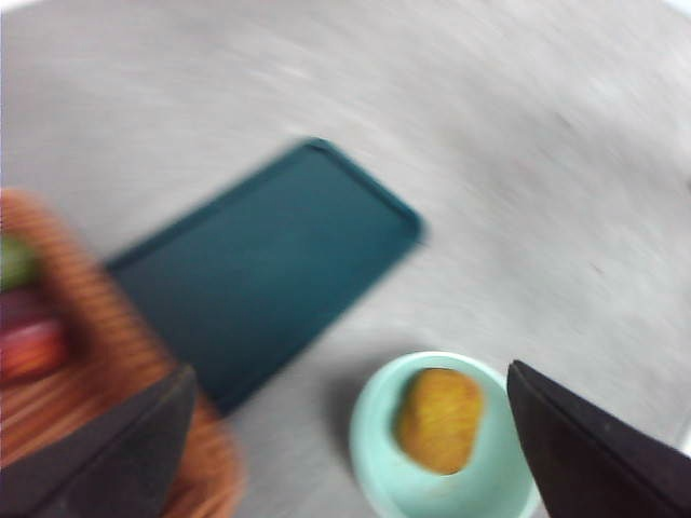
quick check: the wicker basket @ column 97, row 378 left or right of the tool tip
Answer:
left
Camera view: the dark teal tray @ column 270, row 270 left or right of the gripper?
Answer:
left
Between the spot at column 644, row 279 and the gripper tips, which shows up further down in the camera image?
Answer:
the gripper tips
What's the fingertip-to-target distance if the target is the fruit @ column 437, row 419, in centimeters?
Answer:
22.7 centimeters
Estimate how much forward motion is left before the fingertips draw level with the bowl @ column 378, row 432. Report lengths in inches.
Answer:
7.5 inches
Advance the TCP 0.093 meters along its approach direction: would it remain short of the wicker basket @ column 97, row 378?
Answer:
yes
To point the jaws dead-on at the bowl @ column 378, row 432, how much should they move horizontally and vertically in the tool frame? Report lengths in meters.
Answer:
right: 0.017 meters; down: 0.176 meters
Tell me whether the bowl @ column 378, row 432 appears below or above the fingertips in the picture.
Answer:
below
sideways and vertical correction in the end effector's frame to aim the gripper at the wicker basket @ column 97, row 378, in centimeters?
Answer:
left: 18.2 centimeters; down: 13.0 centimeters
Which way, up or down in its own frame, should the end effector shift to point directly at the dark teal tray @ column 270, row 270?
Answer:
down
